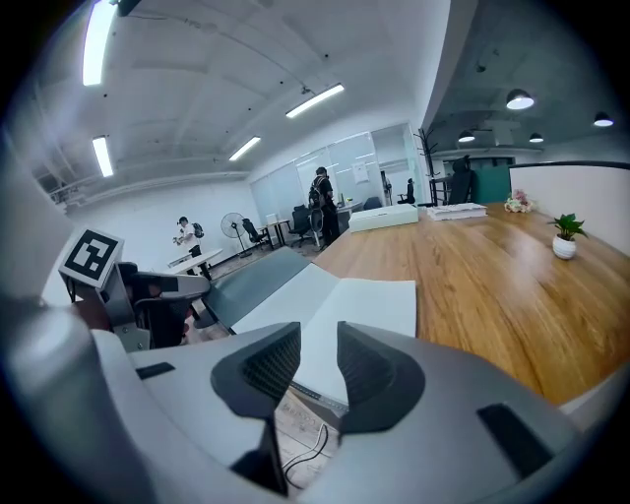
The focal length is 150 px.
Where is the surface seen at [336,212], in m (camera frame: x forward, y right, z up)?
(2.780, 0.317, 0.713)

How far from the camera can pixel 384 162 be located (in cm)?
321.0

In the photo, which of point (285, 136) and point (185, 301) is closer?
point (185, 301)

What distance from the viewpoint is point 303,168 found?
383.9cm

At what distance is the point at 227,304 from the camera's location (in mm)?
172

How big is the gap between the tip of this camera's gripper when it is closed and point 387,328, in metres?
0.12

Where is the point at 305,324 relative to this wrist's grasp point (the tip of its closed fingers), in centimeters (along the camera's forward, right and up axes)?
(10.0, -1.4, -5.8)

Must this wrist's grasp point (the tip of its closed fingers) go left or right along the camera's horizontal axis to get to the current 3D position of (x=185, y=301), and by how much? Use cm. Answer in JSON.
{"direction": "left", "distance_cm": 16.5}

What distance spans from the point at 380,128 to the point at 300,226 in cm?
314.7

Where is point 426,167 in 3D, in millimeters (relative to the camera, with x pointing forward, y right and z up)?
(2559, 2300, 1756)

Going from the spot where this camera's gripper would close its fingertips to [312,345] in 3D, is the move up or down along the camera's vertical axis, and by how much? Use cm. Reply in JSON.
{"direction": "down", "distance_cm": 6.9}

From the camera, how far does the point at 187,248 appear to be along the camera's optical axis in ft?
9.19

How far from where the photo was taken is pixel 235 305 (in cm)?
17.5

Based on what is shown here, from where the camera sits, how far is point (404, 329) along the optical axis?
0.15 m

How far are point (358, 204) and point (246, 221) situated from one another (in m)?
3.18

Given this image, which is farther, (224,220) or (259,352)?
(224,220)

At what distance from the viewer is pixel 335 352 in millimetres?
152

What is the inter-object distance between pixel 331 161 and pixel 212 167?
362.9 cm

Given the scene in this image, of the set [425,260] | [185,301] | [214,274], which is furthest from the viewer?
[214,274]

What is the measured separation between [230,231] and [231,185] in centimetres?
175.6

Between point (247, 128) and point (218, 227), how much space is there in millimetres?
2987

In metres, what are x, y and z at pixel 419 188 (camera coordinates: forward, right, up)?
(3.056, 2.417, 1.473)

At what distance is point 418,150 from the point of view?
2.49 metres

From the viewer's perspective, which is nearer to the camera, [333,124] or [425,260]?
[425,260]

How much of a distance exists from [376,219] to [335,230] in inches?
90.63

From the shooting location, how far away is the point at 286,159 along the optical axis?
3.91 meters

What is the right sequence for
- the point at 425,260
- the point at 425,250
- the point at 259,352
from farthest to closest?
1. the point at 425,250
2. the point at 425,260
3. the point at 259,352
